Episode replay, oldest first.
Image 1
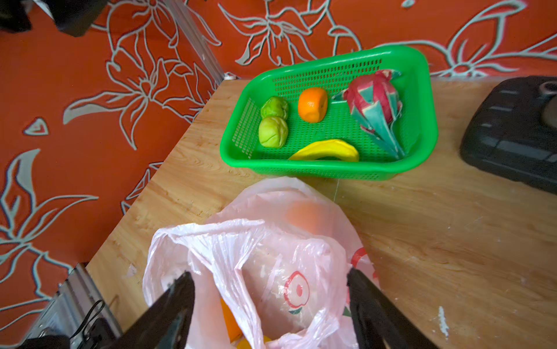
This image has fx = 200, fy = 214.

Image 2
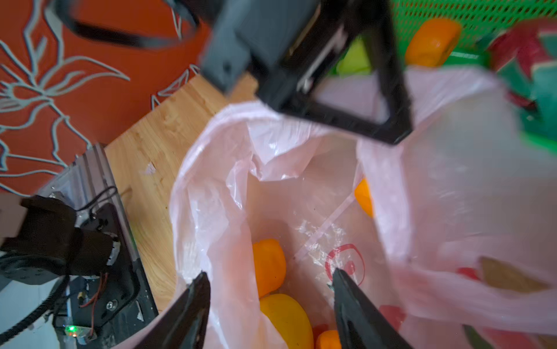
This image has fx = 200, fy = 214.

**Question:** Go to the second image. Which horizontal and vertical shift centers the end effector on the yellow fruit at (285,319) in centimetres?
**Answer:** right 1.5 cm, down 11.0 cm

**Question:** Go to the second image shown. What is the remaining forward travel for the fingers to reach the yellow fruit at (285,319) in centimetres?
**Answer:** 4.0 cm

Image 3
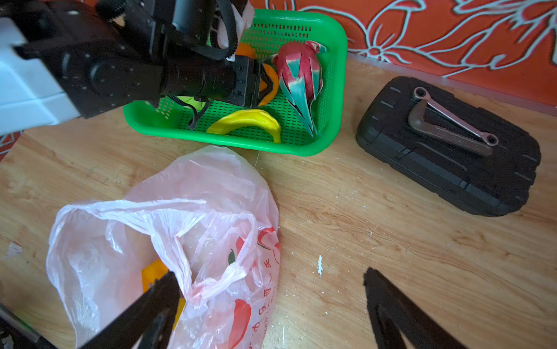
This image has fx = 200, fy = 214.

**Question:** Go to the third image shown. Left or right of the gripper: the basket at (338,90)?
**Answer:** right

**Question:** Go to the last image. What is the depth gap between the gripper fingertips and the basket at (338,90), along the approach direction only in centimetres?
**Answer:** 27.2 cm

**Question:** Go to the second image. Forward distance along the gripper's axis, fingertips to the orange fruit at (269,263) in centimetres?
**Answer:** 8.4 cm

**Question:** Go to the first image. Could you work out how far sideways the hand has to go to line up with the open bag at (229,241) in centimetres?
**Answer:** left 3.9 cm

